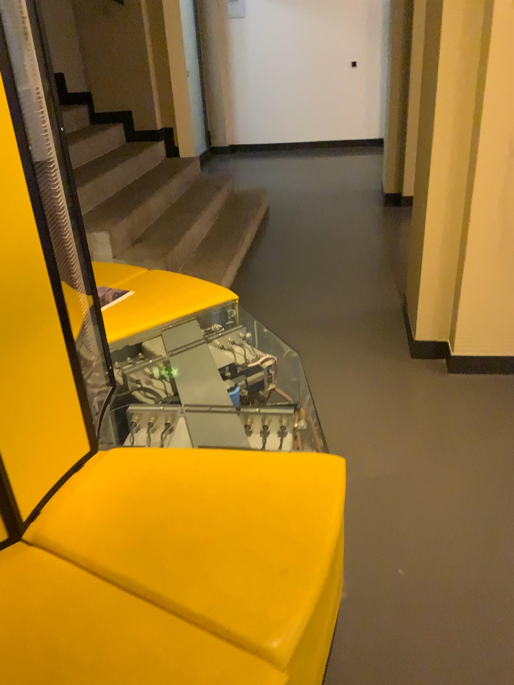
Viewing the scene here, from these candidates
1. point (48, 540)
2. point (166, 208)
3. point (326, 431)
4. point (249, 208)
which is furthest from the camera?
point (249, 208)

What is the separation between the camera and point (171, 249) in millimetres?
3531

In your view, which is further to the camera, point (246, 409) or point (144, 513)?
point (246, 409)

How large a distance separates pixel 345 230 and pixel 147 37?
7.27ft

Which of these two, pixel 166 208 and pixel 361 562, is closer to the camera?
pixel 361 562

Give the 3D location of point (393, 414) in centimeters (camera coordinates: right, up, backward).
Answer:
(54, -31, -225)

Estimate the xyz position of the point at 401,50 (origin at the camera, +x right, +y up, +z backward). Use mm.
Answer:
(1159, 2263, -4535)

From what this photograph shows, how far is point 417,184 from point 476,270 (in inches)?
17.2

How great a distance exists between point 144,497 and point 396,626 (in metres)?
0.76

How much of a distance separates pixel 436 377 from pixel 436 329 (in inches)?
8.9

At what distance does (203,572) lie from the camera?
102 centimetres

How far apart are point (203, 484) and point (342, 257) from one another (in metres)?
2.85

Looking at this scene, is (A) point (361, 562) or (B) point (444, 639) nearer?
(B) point (444, 639)

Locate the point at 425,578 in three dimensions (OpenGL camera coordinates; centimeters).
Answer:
(47, -67, -158)

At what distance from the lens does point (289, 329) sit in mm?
2967

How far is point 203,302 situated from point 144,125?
130 inches

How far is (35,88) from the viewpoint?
1.14 meters

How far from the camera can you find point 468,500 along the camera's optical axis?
1.82 metres

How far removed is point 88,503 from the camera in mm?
1188

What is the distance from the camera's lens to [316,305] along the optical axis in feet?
10.5

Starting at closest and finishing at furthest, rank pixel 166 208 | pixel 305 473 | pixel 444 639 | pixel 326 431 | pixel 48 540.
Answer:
pixel 48 540
pixel 305 473
pixel 444 639
pixel 326 431
pixel 166 208

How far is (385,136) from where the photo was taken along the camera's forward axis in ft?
16.0

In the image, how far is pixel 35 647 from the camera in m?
0.91
